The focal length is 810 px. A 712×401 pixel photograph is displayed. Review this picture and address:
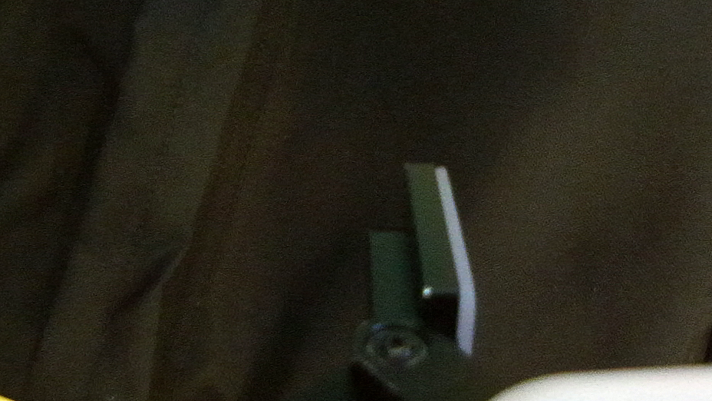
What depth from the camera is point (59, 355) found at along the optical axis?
339mm

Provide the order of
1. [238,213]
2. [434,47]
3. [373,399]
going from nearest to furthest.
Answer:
1. [373,399]
2. [434,47]
3. [238,213]

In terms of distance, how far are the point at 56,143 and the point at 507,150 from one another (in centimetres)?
18.4

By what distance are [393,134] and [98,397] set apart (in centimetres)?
16.7

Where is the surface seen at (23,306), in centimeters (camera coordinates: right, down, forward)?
(-14.3, 4.5, 34.9)

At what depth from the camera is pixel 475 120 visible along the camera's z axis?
0.293m

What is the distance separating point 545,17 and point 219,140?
0.433 ft

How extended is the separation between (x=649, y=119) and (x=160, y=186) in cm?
18.4

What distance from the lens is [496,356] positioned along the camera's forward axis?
299mm

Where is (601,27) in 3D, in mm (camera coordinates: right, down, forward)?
(85, -60, 274)

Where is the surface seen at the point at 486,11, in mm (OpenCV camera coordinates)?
(47, -68, 287)

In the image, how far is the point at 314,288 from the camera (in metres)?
0.330

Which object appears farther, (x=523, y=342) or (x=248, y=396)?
(x=248, y=396)

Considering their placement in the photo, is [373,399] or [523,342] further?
[523,342]

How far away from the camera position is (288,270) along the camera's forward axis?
331 mm

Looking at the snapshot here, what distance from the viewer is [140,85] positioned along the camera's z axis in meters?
0.310

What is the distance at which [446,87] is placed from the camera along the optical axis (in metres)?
0.296

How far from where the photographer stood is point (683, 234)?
10.93 inches

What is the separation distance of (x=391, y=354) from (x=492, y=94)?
0.649 feet

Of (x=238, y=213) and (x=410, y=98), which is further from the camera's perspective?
(x=238, y=213)

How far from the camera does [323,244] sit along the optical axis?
1.066 ft

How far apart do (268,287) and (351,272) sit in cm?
3.6

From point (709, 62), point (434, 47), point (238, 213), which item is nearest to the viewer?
point (709, 62)
